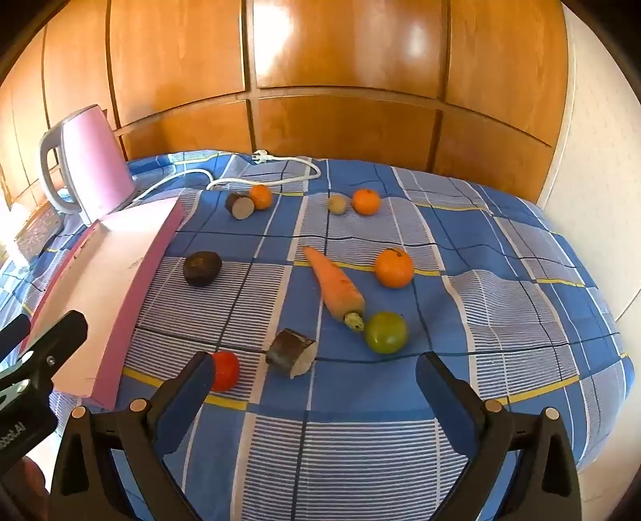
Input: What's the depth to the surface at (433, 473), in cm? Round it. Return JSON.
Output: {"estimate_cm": 11}
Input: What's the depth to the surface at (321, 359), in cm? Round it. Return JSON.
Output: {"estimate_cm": 18}
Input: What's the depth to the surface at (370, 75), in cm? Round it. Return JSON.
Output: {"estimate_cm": 34}
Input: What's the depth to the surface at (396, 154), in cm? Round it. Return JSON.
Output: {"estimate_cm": 46}
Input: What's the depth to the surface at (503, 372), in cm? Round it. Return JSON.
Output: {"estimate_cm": 16}
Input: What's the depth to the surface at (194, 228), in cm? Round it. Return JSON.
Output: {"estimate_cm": 31}
